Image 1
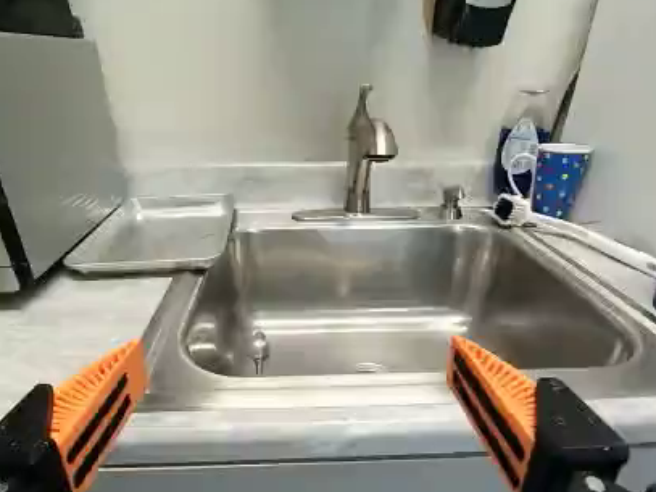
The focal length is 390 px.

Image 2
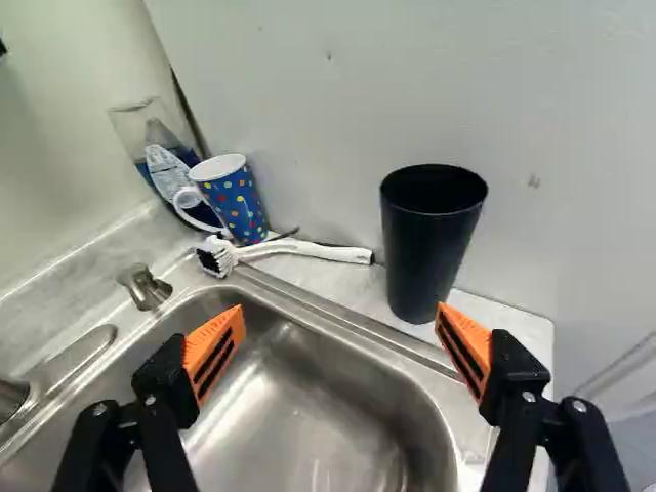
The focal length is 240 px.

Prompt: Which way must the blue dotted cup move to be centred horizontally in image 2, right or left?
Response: right

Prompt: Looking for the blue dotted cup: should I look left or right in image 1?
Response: right

